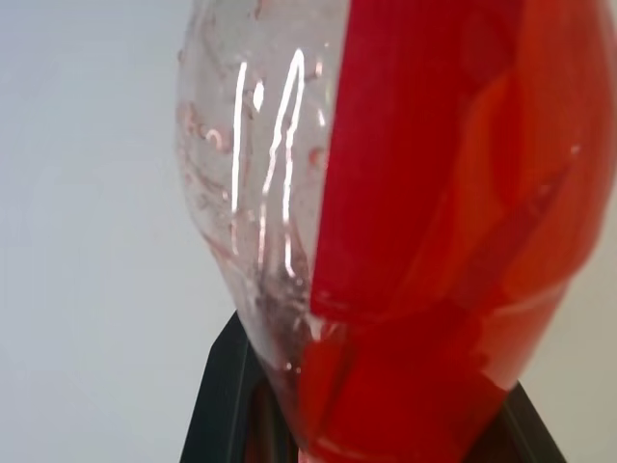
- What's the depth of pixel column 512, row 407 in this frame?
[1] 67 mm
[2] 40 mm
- 1
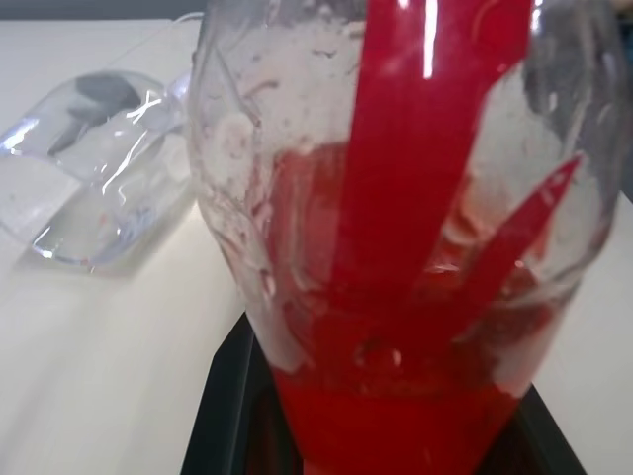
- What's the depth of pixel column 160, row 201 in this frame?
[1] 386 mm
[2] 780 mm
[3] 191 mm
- 3
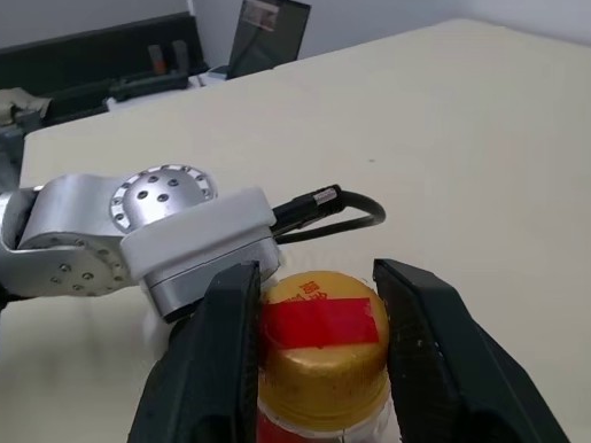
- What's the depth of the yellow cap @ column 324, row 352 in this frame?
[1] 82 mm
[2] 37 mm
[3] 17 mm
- 1
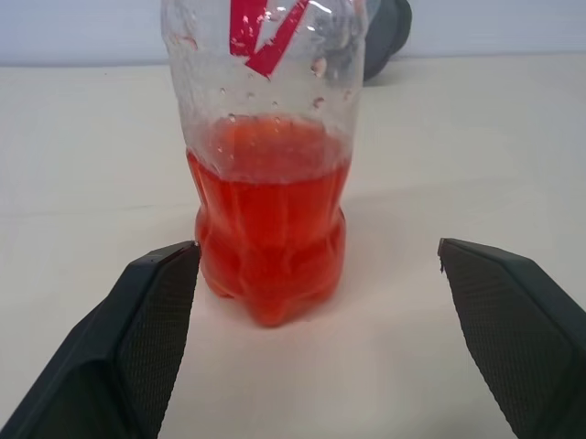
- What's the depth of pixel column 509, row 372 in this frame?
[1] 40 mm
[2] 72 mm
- 2
